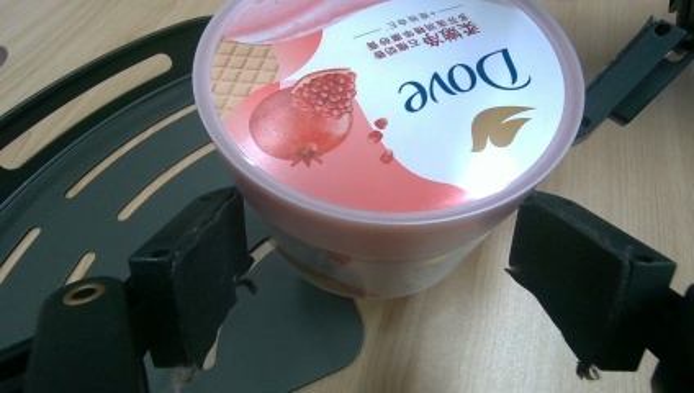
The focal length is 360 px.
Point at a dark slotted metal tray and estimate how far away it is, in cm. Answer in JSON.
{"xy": [292, 331], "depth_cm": 16.3}
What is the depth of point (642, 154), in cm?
20.5
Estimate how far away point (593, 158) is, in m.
0.205
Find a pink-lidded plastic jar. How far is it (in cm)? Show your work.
Pixel: (392, 110)
Endpoints: (218, 149), (568, 149)
Apparent span = 568 - 218 = 350 px
True span ≈ 7.0 cm
Distance from the camera = focal length · true span / apparent span = 360 · 7.0 / 350 = 7.2 cm
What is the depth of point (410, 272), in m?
0.087
